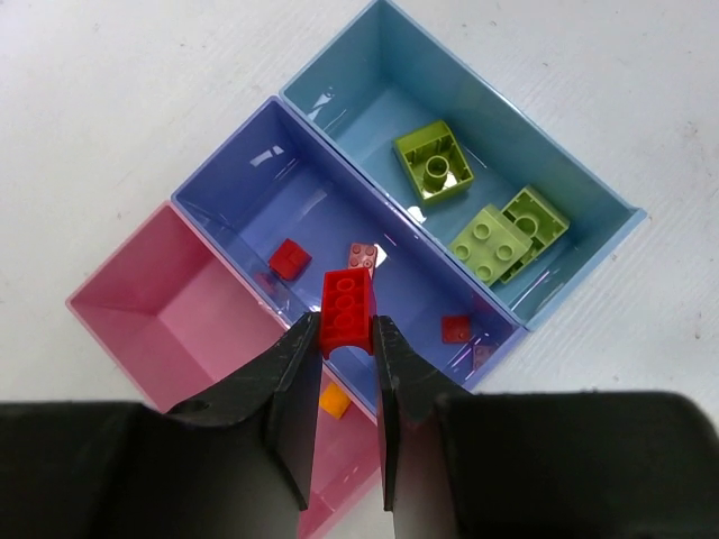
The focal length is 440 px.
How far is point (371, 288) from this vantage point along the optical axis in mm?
155

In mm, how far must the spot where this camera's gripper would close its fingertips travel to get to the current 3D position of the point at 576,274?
107

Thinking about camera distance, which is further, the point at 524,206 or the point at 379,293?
the point at 379,293

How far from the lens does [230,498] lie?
5.7cm

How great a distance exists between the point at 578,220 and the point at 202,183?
0.649ft

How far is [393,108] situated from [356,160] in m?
0.041

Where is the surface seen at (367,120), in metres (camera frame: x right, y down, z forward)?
(0.003, -0.100, 0.282)

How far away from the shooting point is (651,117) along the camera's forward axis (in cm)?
26.7

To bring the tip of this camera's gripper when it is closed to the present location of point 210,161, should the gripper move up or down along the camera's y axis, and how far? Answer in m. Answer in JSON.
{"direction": "up", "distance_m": 0.073}

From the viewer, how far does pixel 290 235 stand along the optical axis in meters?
0.279

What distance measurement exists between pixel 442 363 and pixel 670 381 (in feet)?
0.425

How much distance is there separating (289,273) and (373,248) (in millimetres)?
52

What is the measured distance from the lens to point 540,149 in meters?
0.214

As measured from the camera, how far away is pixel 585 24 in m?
0.279

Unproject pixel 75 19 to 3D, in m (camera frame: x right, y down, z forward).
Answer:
(-0.210, -0.187, 0.318)

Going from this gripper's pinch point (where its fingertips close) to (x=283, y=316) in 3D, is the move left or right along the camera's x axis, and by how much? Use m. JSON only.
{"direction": "left", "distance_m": 0.031}

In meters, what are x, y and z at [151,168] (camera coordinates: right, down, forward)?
(-0.144, -0.073, 0.298)

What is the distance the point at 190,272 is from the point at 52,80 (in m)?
0.185

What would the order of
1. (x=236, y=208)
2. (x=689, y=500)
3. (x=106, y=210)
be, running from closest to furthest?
1. (x=689, y=500)
2. (x=236, y=208)
3. (x=106, y=210)

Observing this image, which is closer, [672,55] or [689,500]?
[689,500]

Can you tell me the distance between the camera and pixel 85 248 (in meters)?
0.296

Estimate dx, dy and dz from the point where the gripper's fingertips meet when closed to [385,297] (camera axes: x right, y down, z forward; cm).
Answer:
(2.0, -0.3, 11.8)

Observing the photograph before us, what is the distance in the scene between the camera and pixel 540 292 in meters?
0.227

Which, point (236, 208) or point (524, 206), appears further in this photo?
point (236, 208)

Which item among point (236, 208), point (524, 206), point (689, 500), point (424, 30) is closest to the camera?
point (689, 500)

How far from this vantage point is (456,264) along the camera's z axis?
0.662 feet

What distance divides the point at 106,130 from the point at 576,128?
31.5 cm
